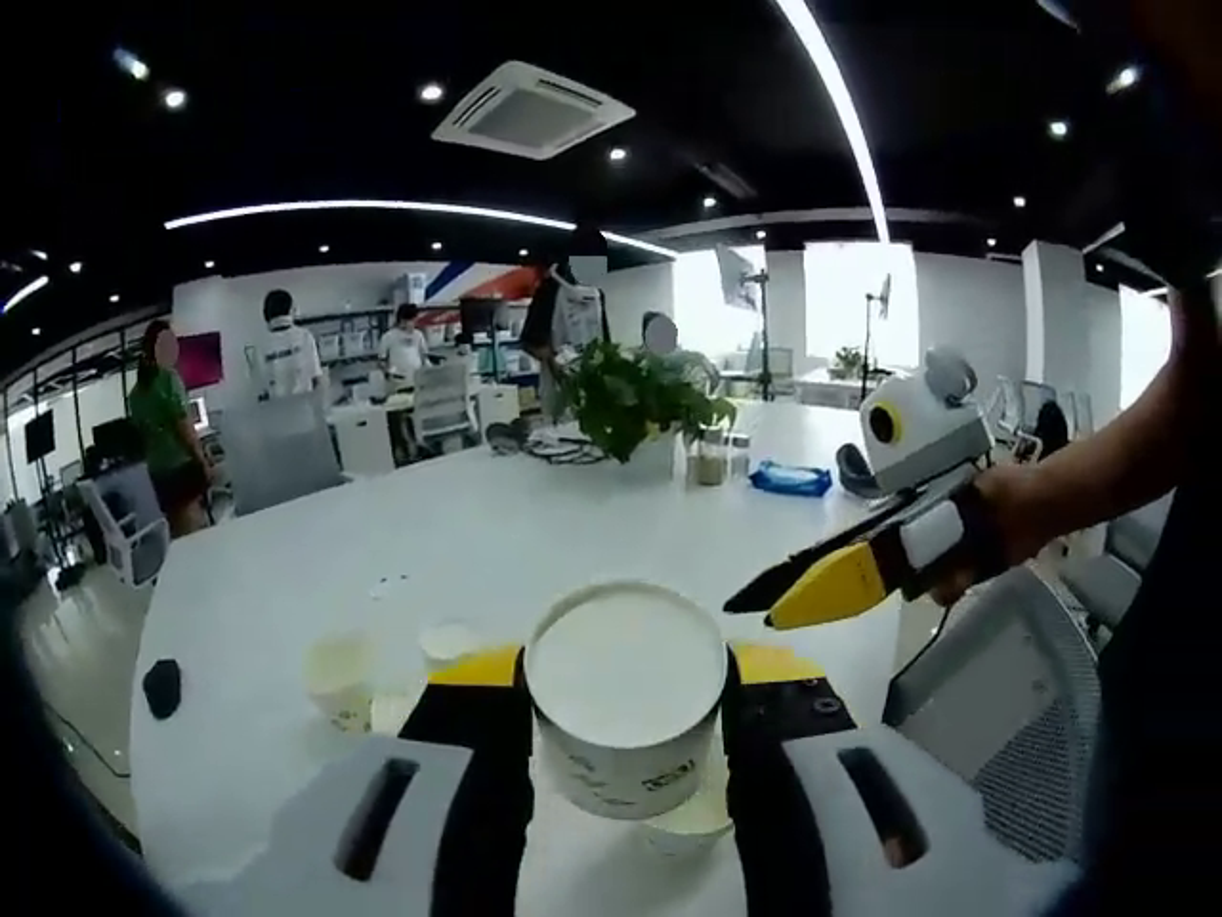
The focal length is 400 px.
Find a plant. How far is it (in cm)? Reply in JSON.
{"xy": [625, 396], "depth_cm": 78.8}
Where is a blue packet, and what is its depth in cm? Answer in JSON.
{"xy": [778, 478], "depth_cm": 80.2}
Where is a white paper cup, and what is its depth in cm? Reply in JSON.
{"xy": [625, 692], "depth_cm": 8.4}
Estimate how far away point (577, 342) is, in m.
1.790
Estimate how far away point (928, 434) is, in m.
0.172
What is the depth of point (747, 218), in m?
4.637
